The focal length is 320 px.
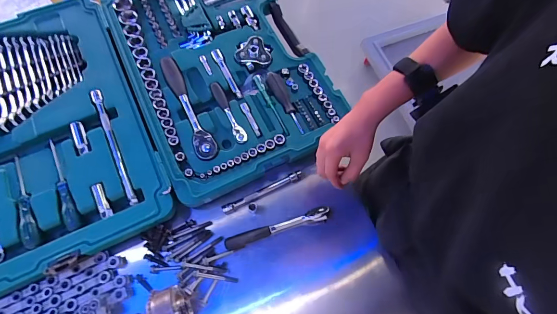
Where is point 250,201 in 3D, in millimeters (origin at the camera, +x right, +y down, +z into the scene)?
(-53, 84, 610)

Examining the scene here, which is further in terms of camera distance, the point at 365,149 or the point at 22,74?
the point at 22,74

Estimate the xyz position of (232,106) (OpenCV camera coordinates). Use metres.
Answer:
(-0.091, -0.101, 0.636)

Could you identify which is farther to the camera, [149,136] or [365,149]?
[149,136]

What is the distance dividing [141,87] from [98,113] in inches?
3.73

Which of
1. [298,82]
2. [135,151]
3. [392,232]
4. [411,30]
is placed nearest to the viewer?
[392,232]

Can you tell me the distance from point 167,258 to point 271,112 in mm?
328

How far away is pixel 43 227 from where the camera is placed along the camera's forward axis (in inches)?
21.33

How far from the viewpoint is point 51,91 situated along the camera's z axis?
2.108ft

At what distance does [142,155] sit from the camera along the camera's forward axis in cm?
59.1

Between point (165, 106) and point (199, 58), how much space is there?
0.13 metres

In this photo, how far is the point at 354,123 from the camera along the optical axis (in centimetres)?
46.4

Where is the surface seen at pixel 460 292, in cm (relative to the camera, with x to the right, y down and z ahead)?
(18.8, 13.9, 33.1)

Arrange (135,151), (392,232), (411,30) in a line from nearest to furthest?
(392,232)
(135,151)
(411,30)

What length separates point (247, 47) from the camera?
0.68 m

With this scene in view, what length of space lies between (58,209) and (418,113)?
2.033ft

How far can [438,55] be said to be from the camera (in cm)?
43.1

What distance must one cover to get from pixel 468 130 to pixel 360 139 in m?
0.19

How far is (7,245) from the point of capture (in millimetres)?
529

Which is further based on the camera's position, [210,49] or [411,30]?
[411,30]

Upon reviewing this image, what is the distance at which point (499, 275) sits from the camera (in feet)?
0.87

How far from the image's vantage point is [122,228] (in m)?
0.54

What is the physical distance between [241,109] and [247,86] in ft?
0.18
